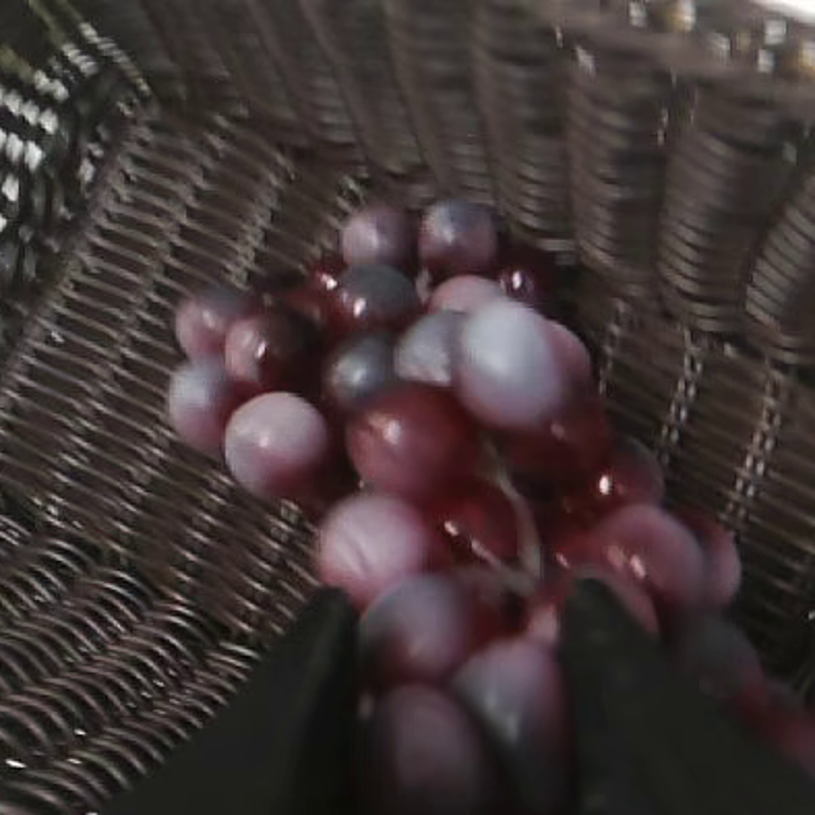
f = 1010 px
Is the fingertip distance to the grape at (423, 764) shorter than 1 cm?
No.
